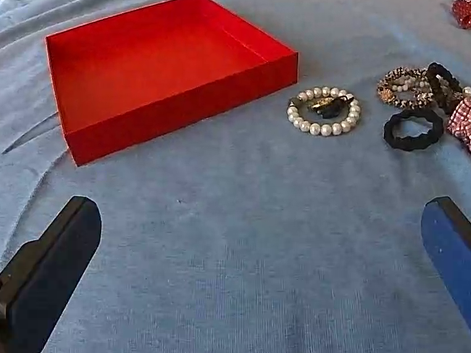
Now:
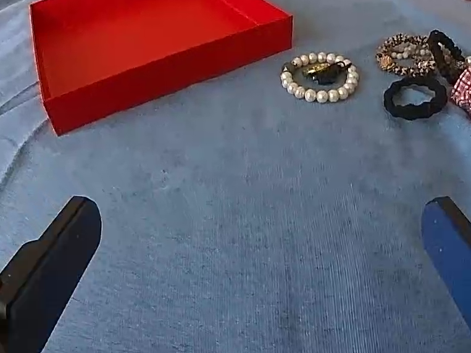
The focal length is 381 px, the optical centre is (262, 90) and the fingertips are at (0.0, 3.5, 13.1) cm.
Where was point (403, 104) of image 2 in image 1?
[402, 136]
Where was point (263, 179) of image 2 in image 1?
[272, 209]
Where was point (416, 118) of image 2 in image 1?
[414, 149]
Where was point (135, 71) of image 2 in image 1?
[151, 106]
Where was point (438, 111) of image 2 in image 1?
[435, 142]
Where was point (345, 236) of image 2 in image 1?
[348, 262]
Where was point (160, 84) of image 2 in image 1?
[174, 119]
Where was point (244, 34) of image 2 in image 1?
[253, 70]
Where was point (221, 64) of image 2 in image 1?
[232, 99]
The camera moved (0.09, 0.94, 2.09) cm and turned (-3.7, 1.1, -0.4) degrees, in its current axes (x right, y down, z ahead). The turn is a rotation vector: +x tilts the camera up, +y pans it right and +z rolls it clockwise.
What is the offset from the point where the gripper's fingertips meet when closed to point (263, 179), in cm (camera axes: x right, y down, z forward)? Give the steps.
Match in image 1: (272, 209)
Lens distortion: small
With the camera's turn undone = (272, 209) rotated by (3.7, -1.1, 0.4) degrees = (264, 183)
Parallax in y = 183 - 179 = 4 px, too small to triangulate
Depth by eye: about 24.2 cm
Right of the camera: about 0.1 cm
Down from the camera: about 5.8 cm
Offset = (right, down, depth) - fingertips = (0.1, 5.8, 24.2) - (0.0, 3.5, 13.1) = (0.1, 2.3, 11.1) cm
If I closed now, would that point be between the fingertips? no
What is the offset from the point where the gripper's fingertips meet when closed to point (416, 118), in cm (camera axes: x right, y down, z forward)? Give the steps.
Match in image 1: (414, 149)
Lens distortion: too large to triangulate
Depth by eye: about 27.3 cm
Right of the camera: about 11.8 cm
Down from the camera: about 2.2 cm
Offset = (right, down, depth) - fingertips = (11.8, 2.2, 27.3) - (0.0, 3.5, 13.1) = (11.8, -1.3, 14.2) cm
If I closed now, would that point be between the fingertips? no
